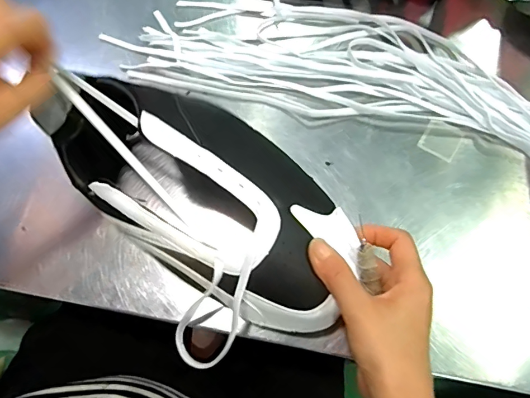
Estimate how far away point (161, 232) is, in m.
0.29
